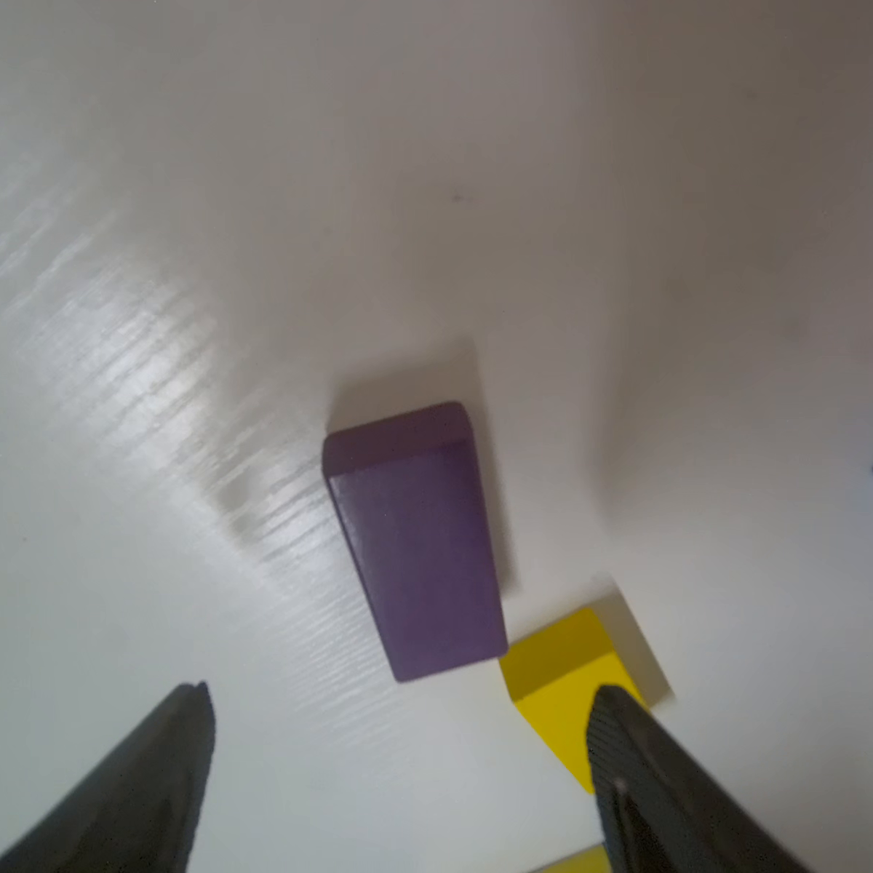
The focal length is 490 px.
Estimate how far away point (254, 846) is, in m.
0.177
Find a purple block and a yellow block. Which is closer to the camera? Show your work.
Purple block: pixel (400, 468), depth ≈ 9.2 cm
Yellow block: pixel (556, 668), depth ≈ 12.8 cm
Depths: 9.2 < 12.8
Answer: purple block
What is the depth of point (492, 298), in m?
0.093
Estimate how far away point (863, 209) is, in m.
0.093
